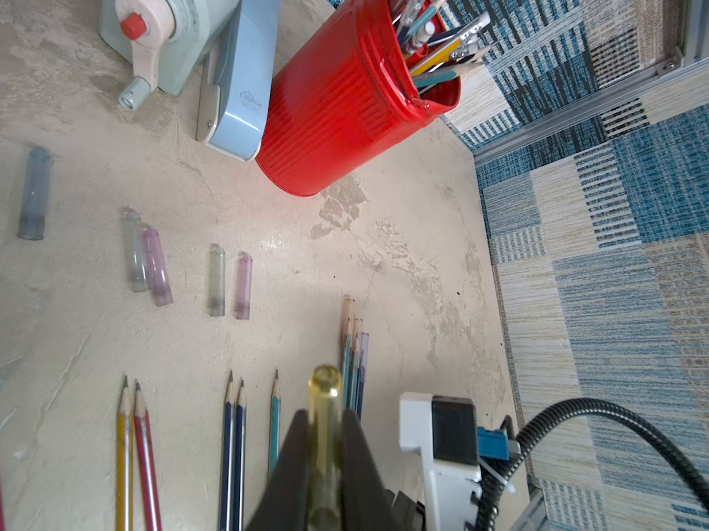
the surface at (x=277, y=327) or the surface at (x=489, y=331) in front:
the surface at (x=277, y=327)
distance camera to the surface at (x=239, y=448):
21 cm
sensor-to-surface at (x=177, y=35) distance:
16 cm
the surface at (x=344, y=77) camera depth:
19 cm
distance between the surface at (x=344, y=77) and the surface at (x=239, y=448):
25 cm
